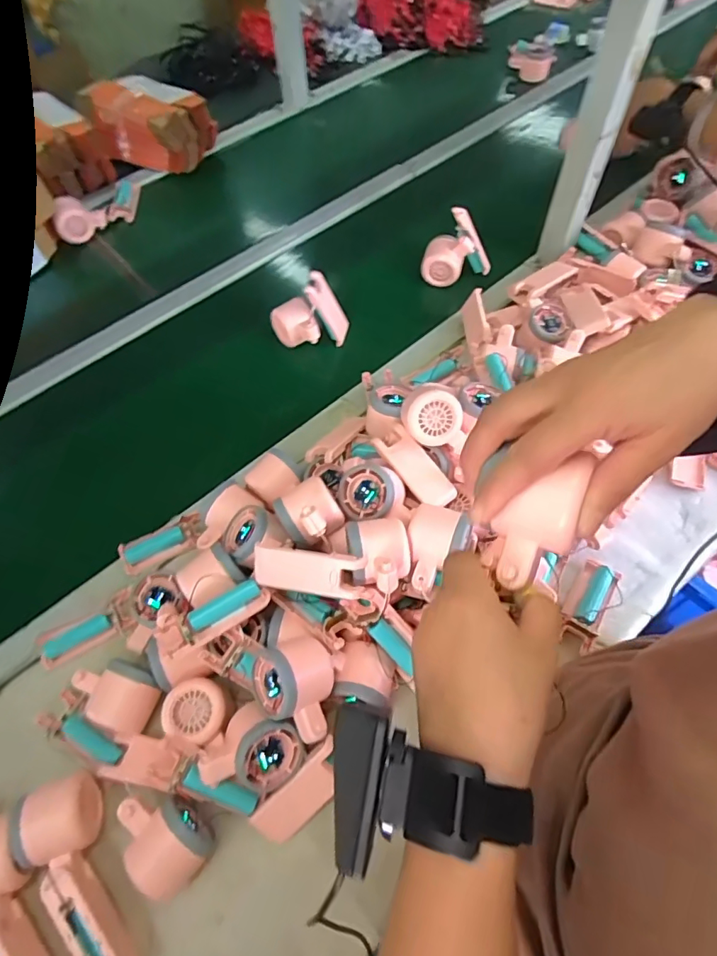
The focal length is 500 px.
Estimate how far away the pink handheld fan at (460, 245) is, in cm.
79.0
